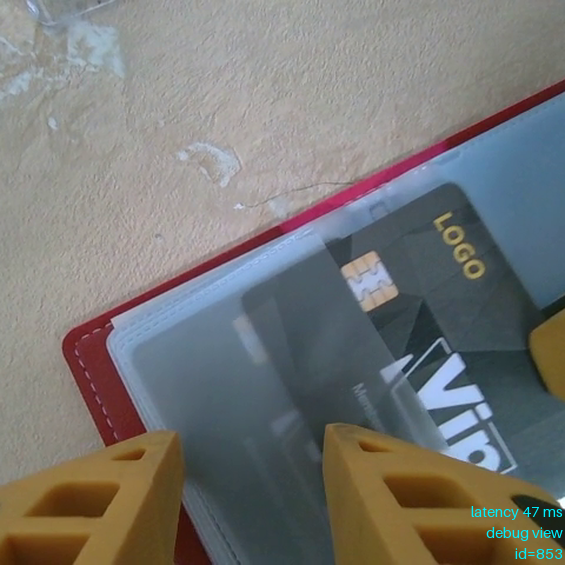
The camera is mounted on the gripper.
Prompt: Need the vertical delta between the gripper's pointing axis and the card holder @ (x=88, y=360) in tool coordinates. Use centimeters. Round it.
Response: Up by 1cm.

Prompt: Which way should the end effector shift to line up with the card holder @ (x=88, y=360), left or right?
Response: Left.

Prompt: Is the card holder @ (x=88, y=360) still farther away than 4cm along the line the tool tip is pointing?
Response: No.

